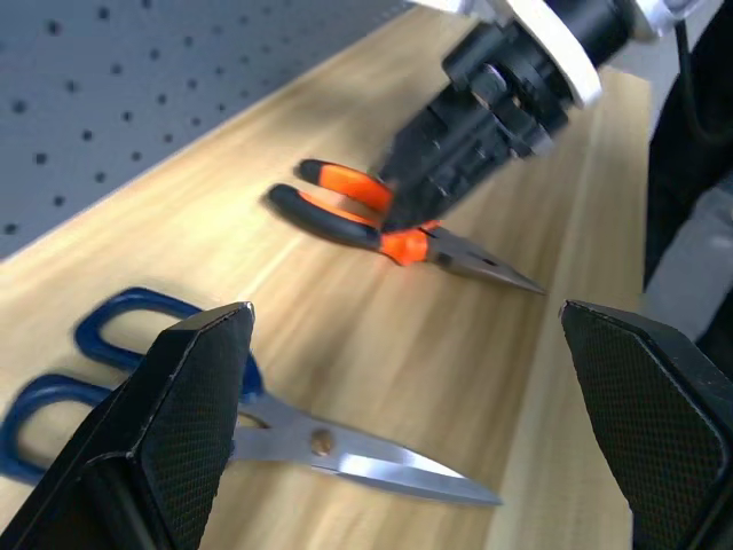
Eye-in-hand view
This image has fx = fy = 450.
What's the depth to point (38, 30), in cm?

~17.9cm

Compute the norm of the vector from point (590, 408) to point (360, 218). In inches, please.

~6.9in

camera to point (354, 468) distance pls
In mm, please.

~170mm

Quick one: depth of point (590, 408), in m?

~0.092m

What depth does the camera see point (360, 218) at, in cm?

~24.8cm

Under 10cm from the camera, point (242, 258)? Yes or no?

No

